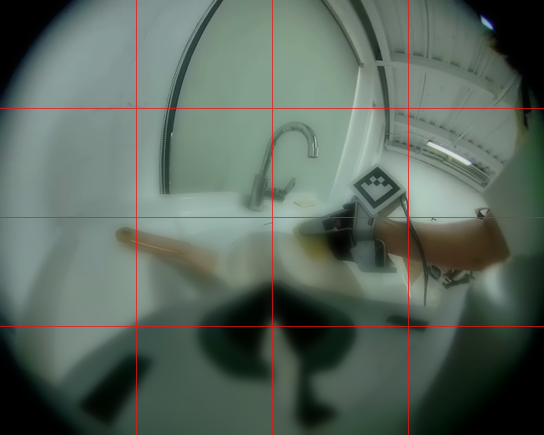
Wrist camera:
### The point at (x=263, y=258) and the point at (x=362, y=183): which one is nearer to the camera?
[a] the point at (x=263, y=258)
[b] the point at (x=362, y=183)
[b] the point at (x=362, y=183)

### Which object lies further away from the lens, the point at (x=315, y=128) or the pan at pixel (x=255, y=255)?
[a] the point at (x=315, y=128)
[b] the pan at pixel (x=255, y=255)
[a] the point at (x=315, y=128)

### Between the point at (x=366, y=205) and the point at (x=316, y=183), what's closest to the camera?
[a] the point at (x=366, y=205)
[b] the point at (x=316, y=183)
[a] the point at (x=366, y=205)

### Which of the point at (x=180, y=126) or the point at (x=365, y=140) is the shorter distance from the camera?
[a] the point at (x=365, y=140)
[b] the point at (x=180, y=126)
[b] the point at (x=180, y=126)

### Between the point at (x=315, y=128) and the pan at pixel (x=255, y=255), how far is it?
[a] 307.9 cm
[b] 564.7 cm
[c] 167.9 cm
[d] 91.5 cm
[d] 91.5 cm

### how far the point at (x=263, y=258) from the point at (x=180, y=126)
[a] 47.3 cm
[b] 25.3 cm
[a] 47.3 cm

